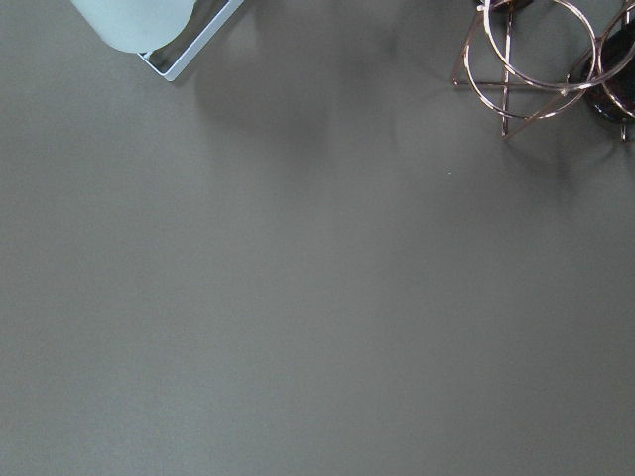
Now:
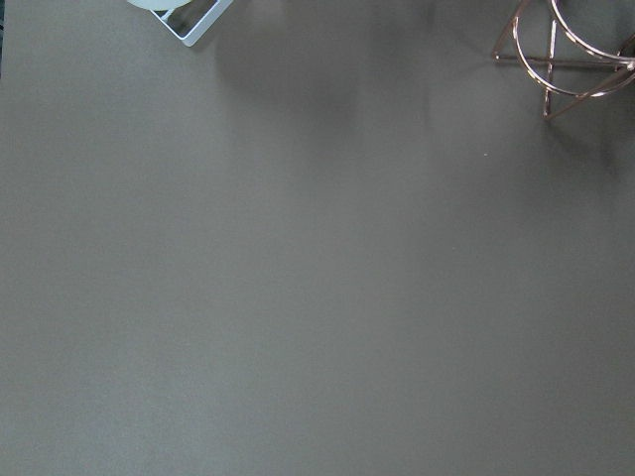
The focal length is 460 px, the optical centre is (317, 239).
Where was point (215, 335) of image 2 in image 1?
[202, 353]
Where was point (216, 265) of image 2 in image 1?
[201, 286]
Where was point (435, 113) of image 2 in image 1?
[401, 136]
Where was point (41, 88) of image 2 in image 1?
[32, 124]
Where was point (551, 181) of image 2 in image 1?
[511, 196]
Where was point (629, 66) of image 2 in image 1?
[562, 93]
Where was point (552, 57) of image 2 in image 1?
[506, 81]
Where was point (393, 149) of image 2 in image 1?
[364, 171]
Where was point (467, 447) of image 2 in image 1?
[446, 452]
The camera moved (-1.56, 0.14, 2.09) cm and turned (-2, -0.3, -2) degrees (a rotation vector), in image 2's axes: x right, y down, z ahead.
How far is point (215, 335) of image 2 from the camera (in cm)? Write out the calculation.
Match in image 1: (202, 353)
Lens distortion: small
Without the rotation = (202, 353) rotated by (2, 0.3, 2) degrees = (202, 332)
Parallax in x = 202 − 215 = -13 px
Pixels from centre = 202 − 317 = -115 px
Depth = (focal length × move right − pixels from centre × move ahead) ÷ parallax = (460 × (-1.56) − (-115) × 2.09) ÷ (-13) = (-717.6 − (-240.35)) ÷ (-13) = -477.25 ÷ (-13) = 36.7 cm
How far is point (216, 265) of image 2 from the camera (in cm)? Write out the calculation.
Match in image 1: (201, 286)
Lens distortion: small
Without the rotation = (201, 286) rotated by (2, 0.3, 2) degrees = (203, 266)
Parallax in x = 203 − 216 = -13 px
Pixels from centre = 203 − 317 = -114 px
Depth = (focal length × move right − pixels from centre × move ahead) ÷ parallax = (460 × (-1.56) − (-114) × 2.09) ÷ (-13) = (-717.6 − (-238.26)) ÷ (-13) = -479.34 ÷ (-13) = 36.9 cm
